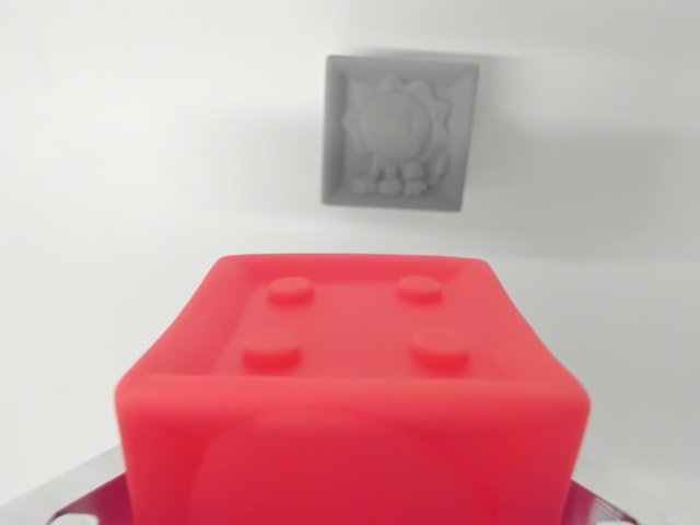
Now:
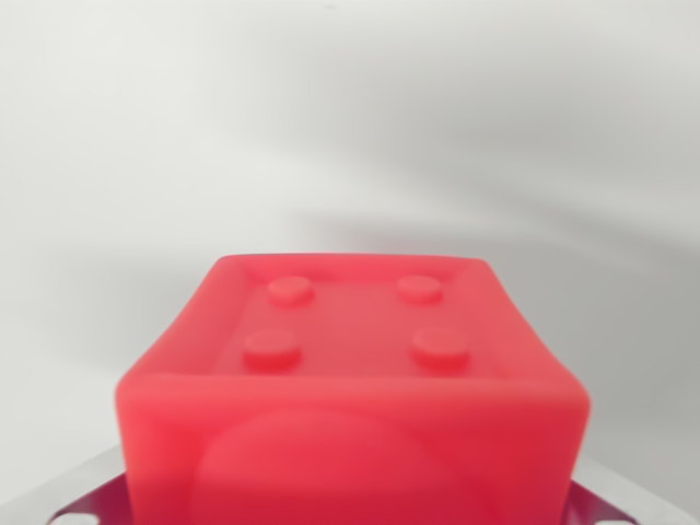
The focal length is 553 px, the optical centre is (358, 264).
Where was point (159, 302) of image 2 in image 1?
out of view
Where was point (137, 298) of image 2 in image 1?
out of view
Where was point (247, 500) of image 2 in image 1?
moved
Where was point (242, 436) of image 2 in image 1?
moved
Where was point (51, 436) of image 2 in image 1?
out of view
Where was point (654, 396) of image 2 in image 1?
out of view
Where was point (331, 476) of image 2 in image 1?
moved
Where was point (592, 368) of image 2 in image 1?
out of view
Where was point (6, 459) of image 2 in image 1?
out of view
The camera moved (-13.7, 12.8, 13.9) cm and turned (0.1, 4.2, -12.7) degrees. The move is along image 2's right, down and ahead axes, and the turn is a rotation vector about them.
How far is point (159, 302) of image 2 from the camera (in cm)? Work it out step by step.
Match in image 1: out of view, so can't triangulate
Depth by eye: about 17.9 cm
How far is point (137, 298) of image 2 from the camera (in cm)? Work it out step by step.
Match in image 1: out of view, so can't triangulate
Depth by eye: about 17.9 cm
